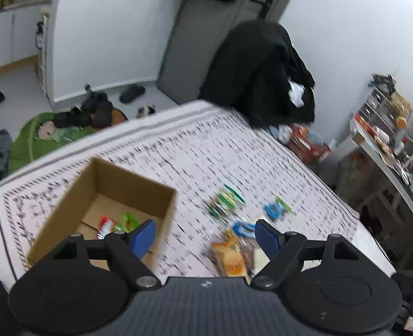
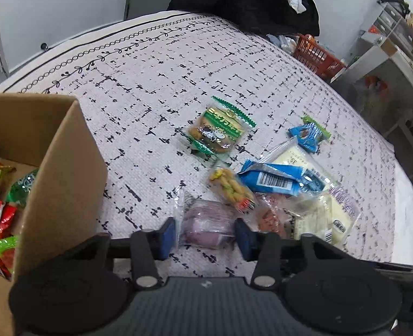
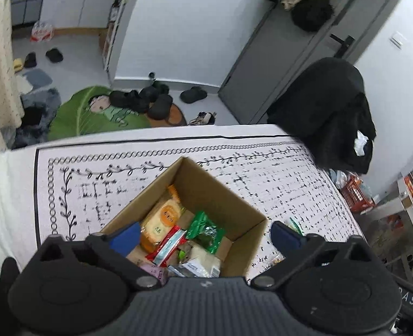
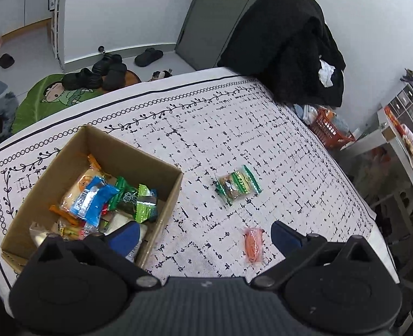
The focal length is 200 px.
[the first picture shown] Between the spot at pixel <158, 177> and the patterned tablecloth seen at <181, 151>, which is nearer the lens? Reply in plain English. Between the patterned tablecloth seen at <181, 151> and the spot at pixel <158, 177>, the one that comes first in depth is the spot at pixel <158, 177>.
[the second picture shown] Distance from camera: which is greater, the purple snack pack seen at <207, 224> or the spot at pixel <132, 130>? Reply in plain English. Of the purple snack pack seen at <207, 224> and the spot at pixel <132, 130>, the more remote from the camera is the spot at pixel <132, 130>.
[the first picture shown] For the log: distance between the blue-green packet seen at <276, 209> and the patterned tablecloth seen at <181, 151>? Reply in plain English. The distance from the blue-green packet seen at <276, 209> to the patterned tablecloth seen at <181, 151> is 26.5 centimeters.
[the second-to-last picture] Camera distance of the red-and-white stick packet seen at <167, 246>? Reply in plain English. The range from the camera to the red-and-white stick packet seen at <167, 246> is 25.5 centimeters.
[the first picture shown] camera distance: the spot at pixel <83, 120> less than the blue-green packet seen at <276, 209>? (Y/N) N
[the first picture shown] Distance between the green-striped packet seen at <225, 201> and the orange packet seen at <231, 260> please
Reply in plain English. A straight line from the green-striped packet seen at <225, 201> to the orange packet seen at <231, 260> would be 13.8 centimeters long.
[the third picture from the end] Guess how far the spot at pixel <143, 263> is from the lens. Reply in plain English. The spot at pixel <143, 263> lies at roughly 7.0 centimeters from the camera.
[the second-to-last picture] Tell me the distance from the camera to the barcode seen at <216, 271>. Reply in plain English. From where the picture was taken, the barcode seen at <216, 271> is about 23.3 centimeters away.
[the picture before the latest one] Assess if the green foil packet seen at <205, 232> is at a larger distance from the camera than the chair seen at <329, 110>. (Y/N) N
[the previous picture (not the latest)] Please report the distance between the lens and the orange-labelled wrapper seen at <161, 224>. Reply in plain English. The orange-labelled wrapper seen at <161, 224> appears at a camera distance of 26.1 centimeters.
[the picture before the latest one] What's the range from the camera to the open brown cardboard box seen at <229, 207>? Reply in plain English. Along the camera's viewing axis, the open brown cardboard box seen at <229, 207> is 28.4 centimeters out.
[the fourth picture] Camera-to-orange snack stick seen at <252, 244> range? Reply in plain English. The depth of the orange snack stick seen at <252, 244> is 29.7 centimeters.
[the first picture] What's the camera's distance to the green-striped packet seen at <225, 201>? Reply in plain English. The camera is separated from the green-striped packet seen at <225, 201> by 40.4 centimeters.
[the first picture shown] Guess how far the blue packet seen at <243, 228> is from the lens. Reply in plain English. The blue packet seen at <243, 228> appears at a camera distance of 36.1 centimeters.
